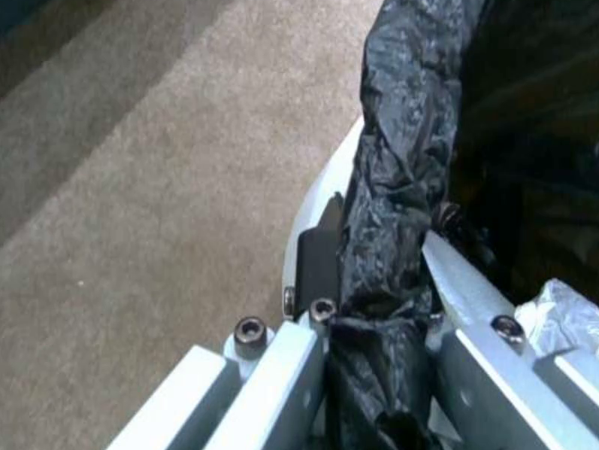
Can you tell how far the spot at pixel [225, 232] is from the camera? Answer in centimetres. Round it. Say it as you would aloud.

forty-eight centimetres

Am I right that the spot at pixel [13, 148] is closer to the camera than the spot at pixel [300, 94], or not?

yes

does the camera sit more than 20 centimetres from the spot at pixel [82, 360]

yes

Find the distance between the spot at pixel [4, 105] and the camera. Answer in centimetres. Round it. Say it as you would aloud.

forty-eight centimetres

I'd like to know the distance between the spot at pixel [82, 360] and the spot at pixel [300, 94]. Answer in centimetres. Round it. Say it as you would aloud.

forty centimetres

